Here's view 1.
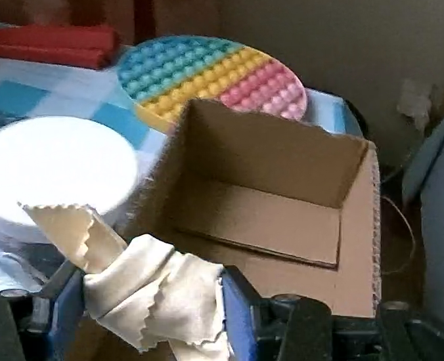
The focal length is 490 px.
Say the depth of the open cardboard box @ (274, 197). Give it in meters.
0.362
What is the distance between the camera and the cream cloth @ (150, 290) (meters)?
0.139
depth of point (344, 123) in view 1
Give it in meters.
0.492
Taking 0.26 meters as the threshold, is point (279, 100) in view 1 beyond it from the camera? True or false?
true
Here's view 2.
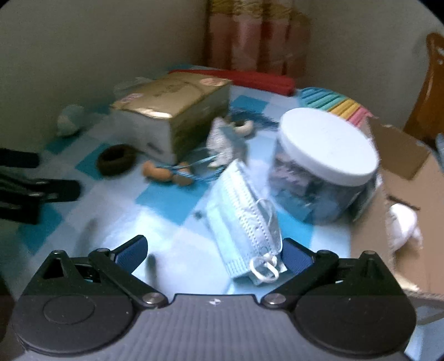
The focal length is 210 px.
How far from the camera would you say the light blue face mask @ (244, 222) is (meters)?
0.135
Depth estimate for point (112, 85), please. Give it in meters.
0.324
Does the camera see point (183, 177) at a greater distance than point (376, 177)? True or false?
true
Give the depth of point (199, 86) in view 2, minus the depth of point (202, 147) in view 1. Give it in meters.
-0.128
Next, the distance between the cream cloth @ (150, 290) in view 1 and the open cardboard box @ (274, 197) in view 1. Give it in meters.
0.232
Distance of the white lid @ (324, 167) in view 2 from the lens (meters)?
0.131
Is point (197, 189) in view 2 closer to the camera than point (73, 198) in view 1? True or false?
true
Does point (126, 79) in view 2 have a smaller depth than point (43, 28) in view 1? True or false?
true
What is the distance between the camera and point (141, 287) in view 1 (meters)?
0.140
